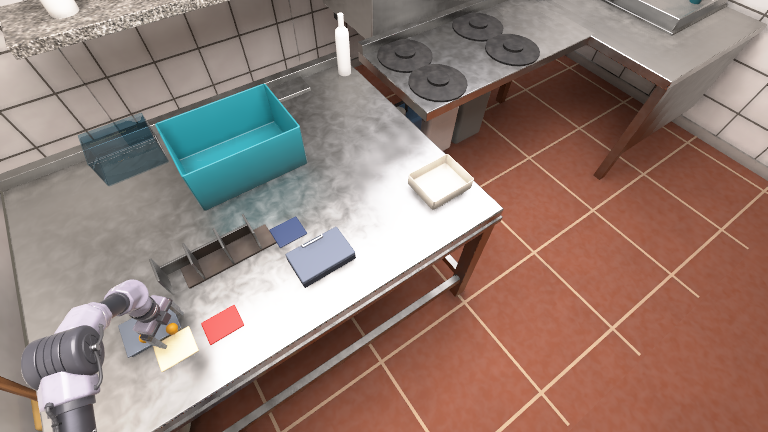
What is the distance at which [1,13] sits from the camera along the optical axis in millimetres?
1713

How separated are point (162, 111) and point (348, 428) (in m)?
2.53

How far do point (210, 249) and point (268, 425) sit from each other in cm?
102.4

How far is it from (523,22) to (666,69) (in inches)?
34.16

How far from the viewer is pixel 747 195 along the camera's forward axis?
276.1 cm

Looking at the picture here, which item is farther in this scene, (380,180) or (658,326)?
(658,326)

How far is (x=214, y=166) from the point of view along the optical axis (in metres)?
1.42

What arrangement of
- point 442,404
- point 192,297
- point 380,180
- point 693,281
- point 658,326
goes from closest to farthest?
point 192,297 < point 380,180 < point 442,404 < point 658,326 < point 693,281

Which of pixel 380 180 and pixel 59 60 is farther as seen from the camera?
pixel 59 60

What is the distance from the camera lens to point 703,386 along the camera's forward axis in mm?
2012

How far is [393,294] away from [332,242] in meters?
0.97

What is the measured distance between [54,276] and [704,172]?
397.2 cm

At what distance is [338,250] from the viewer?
4.595 feet

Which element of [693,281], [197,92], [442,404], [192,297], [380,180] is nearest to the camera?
[192,297]

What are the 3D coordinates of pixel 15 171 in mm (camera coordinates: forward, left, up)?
(1590, 1546, 187)

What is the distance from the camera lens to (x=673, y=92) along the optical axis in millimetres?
2362

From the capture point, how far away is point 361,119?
1885 millimetres

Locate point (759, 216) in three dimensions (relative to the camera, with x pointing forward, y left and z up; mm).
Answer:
(2655, -2630, -4)

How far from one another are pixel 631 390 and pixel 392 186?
5.508 feet

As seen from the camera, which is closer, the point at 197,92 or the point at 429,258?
the point at 429,258

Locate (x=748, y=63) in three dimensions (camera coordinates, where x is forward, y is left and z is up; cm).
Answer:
(264.1, -254.0, 106.3)

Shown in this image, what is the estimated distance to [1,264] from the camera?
88.16 inches

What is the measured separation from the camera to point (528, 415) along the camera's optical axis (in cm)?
191.9
